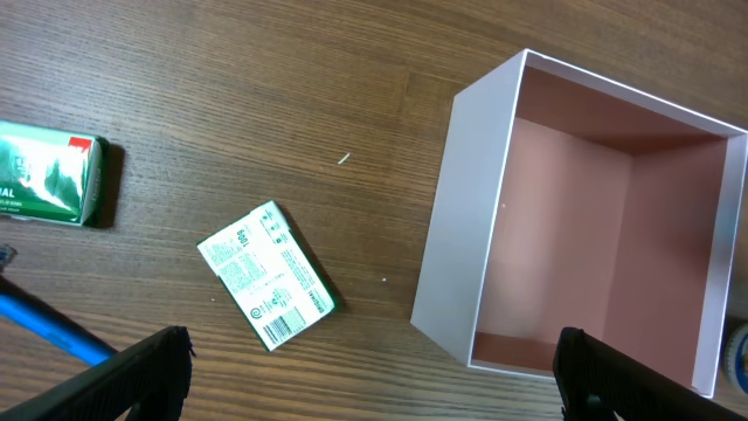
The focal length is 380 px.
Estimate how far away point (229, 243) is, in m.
0.243
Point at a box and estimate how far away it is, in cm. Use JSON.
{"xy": [582, 229], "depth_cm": 34.2}
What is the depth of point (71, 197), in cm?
22.3
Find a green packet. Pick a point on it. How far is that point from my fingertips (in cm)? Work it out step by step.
Where the fingertips would meet: pixel (371, 345), depth: about 9.5 cm
Green packet: pixel (53, 159), depth: about 22.0 cm
Ahead = object depth - fingertip depth = 22.0 - 9.5 = 12.5 cm
Right of the fingertips: about -18.8 cm
Down from the fingertips: about -6.4 cm
Straight-line distance = sqrt(ahead^2 + right^2 + down^2) = sqrt(12.5^2 + (-18.8)^2 + (-6.4)^2) = 23.5 cm
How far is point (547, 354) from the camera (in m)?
0.299
